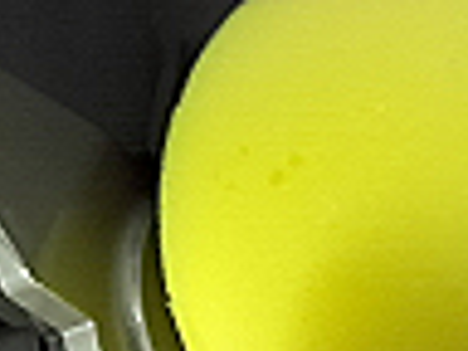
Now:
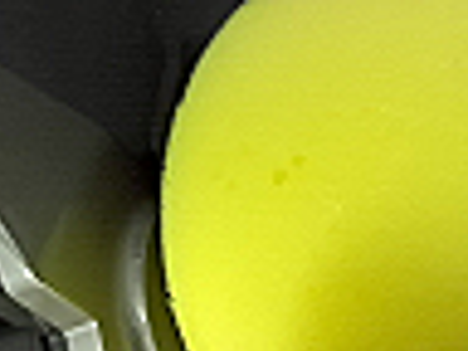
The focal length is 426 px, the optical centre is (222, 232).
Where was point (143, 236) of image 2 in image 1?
[140, 237]
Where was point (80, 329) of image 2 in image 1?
[77, 329]
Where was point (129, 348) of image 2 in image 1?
[125, 348]
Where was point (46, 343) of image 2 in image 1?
[43, 343]
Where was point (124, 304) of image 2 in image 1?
[120, 304]
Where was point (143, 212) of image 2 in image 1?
[140, 212]
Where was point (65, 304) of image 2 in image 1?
[62, 305]
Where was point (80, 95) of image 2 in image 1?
[78, 95]
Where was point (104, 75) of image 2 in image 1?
[102, 76]
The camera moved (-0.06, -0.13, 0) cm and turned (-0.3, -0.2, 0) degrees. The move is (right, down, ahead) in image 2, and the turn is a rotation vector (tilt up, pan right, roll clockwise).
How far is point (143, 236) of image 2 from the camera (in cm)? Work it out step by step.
In image 1: (140, 237)
Lens distortion: small
Corrected for the turn = (140, 237) rotated by (0.3, 0.2, 0) degrees = (142, 235)
Parallax in x = 142 − 143 = -1 px, too small to triangulate
Depth ≈ 15.1 cm
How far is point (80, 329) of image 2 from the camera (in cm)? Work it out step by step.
In image 1: (77, 329)
Lens distortion: small
Corrected for the turn = (77, 329) rotated by (0.3, 0.2, 0) degrees = (79, 327)
Parallax in y = 327 − 329 = -2 px, too small to triangulate
Depth ≈ 13.5 cm
